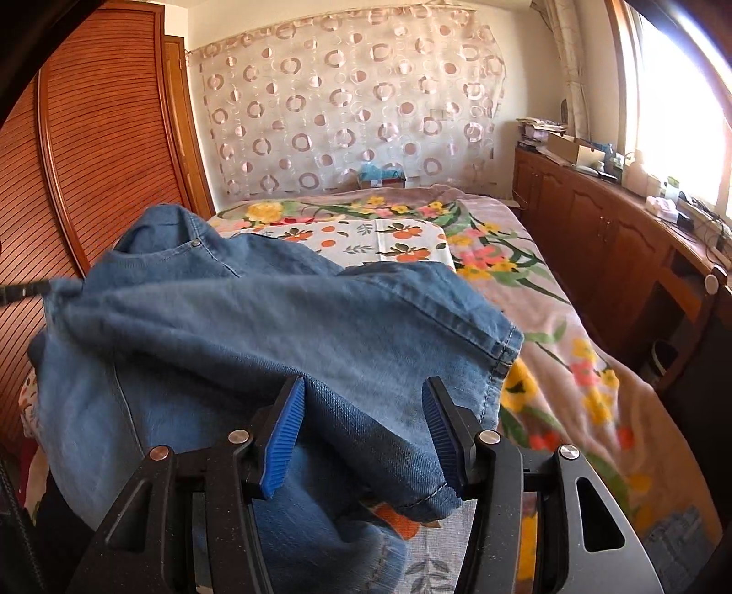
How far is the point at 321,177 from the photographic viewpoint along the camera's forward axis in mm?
1912

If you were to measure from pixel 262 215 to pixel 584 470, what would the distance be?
131.6 cm

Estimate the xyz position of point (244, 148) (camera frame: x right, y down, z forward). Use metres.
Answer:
(-0.898, -1.253, 1.754)

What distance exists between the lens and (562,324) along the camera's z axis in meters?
0.55

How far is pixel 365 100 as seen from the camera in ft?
5.07

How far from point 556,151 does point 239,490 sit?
188.0 centimetres

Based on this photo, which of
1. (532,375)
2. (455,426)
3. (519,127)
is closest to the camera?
(455,426)

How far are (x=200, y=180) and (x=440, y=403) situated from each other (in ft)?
7.86

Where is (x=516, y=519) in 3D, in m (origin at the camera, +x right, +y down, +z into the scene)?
(0.033, 0.045, 0.043)

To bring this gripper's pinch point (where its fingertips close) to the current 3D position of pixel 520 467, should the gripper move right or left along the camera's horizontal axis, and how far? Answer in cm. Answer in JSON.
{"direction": "right", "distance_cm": 4.0}

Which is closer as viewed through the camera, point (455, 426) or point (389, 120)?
point (455, 426)

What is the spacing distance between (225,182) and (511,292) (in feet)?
7.20

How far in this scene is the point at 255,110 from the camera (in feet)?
5.12

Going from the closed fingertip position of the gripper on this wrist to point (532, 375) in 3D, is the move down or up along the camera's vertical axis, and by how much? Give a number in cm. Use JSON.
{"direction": "down", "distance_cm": 7.4}

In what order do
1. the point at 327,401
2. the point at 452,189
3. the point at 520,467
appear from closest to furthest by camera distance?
the point at 520,467 < the point at 327,401 < the point at 452,189

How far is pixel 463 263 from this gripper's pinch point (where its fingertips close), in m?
0.74

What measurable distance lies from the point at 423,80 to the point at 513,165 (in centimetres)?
89.8

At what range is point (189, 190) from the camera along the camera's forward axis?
3.692 ft

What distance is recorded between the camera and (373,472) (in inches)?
3.95

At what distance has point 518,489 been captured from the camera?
2.03 inches

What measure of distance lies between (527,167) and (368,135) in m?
1.11

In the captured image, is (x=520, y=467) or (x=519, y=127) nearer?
(x=520, y=467)

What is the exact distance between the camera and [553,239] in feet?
4.41

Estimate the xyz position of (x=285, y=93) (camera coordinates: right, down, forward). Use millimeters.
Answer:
(-550, -1544, 1495)

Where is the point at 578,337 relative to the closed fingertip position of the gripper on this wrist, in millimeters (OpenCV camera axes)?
(473, 15, 366)

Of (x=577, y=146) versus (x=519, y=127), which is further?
(x=519, y=127)

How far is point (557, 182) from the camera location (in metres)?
1.19
